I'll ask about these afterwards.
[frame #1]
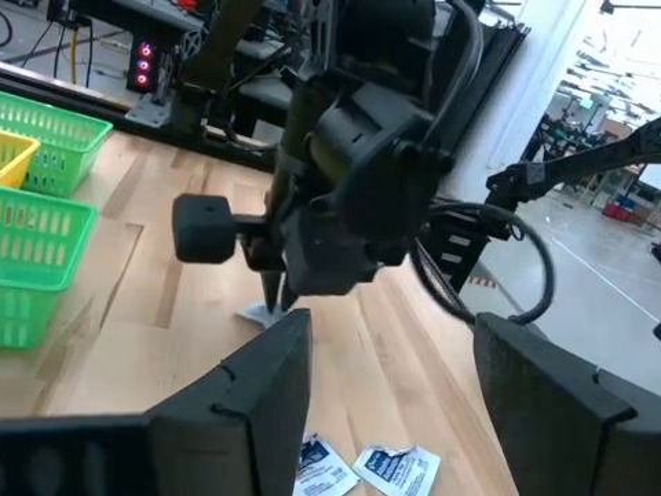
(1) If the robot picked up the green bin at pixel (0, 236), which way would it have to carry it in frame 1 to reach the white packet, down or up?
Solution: Down
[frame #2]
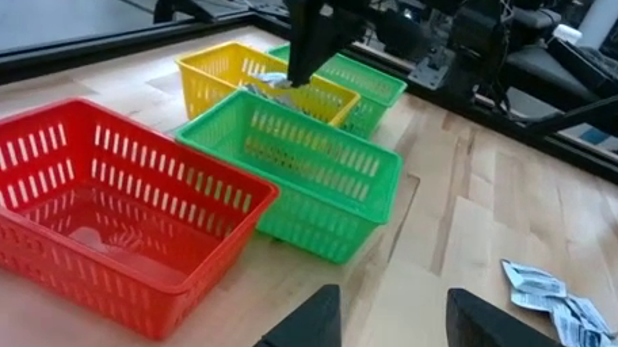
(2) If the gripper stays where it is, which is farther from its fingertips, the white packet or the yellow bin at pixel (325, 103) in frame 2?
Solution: The yellow bin
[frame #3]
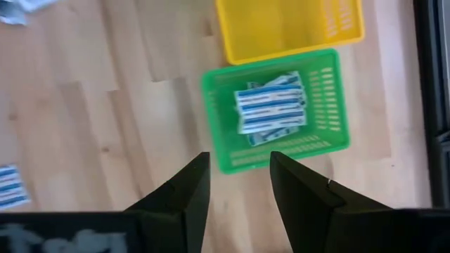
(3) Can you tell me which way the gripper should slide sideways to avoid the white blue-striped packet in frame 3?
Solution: Right
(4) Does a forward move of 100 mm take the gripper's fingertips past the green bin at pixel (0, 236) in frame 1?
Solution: No
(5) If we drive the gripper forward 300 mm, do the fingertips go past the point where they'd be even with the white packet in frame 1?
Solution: Yes
